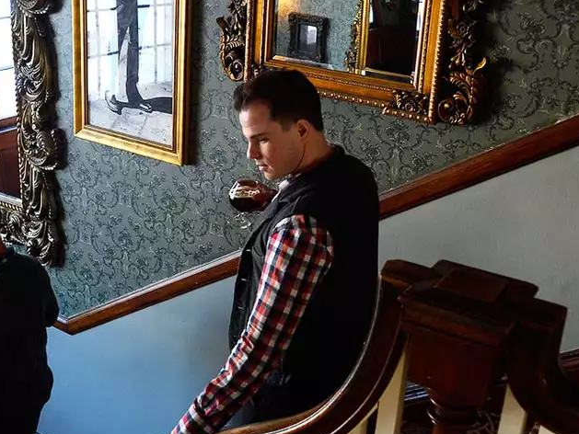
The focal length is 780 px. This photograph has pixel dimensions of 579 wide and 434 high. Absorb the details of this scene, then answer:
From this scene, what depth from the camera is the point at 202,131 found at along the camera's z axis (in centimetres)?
340

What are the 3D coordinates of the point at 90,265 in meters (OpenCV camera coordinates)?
(-1.03, 0.25, 4.04)

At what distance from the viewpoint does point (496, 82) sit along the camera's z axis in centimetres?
261

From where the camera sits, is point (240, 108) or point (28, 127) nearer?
point (240, 108)

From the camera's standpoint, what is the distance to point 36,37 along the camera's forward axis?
12.1ft

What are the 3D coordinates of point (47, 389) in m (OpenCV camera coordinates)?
(-0.91, 0.65, 2.96)

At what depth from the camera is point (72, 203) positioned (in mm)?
3996

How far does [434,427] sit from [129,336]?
114 inches

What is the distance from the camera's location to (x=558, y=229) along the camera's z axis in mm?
2548

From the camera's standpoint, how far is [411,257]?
289 cm

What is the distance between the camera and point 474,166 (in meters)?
2.66

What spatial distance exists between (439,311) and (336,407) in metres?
0.27

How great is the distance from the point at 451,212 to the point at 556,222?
1.19 ft

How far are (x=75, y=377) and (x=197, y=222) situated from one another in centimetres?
136

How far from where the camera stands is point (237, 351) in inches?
64.1

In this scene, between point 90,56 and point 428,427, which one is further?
point 90,56

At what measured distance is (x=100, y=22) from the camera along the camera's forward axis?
3534 millimetres

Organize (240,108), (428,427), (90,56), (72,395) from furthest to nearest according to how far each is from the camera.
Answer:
(72,395) > (90,56) > (428,427) > (240,108)

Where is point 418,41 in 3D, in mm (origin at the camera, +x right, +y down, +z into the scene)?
(453, -618, 2702)

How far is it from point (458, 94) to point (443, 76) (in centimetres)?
8

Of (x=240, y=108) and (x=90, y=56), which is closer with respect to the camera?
(x=240, y=108)

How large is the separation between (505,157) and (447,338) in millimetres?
1621

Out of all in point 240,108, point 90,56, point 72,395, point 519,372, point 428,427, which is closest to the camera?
point 519,372
